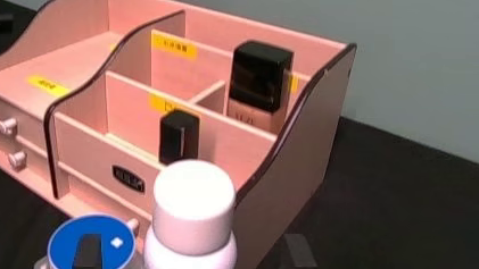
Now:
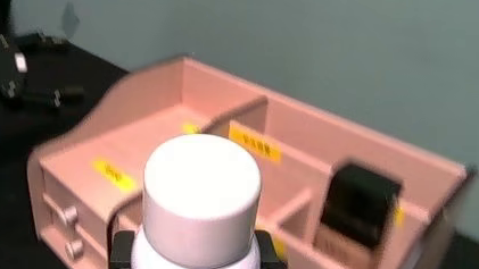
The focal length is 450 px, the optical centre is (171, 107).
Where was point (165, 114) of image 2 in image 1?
[94, 38]
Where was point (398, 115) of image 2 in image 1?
[303, 25]
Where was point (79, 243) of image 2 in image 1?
[21, 154]
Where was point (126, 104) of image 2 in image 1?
[55, 28]
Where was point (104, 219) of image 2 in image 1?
[40, 118]
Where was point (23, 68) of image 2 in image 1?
out of view
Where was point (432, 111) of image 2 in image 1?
[331, 17]
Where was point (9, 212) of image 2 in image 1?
out of view
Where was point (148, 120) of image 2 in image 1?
[78, 44]
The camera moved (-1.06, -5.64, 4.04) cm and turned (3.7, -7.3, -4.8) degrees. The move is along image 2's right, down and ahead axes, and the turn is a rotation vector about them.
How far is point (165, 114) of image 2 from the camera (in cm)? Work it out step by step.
Match in image 1: (94, 38)
Lens distortion: small
With the camera's turn undone = (94, 38) rotated by (-3.7, 7.3, 4.8) degrees = (157, 64)
Parallax in y = 64 - 114 = -50 px
Pixels from centre = 64 - 107 = -43 px
Depth = (focal length * move down - pixels from centre * move ahead) / parallax = (450 * (-5.64) - (-43) * 4.04) / (-50) = (-2538 - (-173.72)) / (-50) = -2364.28 / (-50) = 47.3 cm
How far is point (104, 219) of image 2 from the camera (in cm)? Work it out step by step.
Match in image 1: (40, 118)
Lens distortion: small
With the camera's turn undone = (40, 118) rotated by (-3.7, 7.3, 4.8) degrees = (98, 138)
Parallax in y = 138 - 219 = -81 px
Pixels from centre = 138 - 107 = 31 px
Depth = (focal length * move down - pixels from centre * move ahead) / parallax = (450 * (-5.64) - 31 * 4.04) / (-81) = (-2538 - 125.24) / (-81) = -2663.24 / (-81) = 32.9 cm
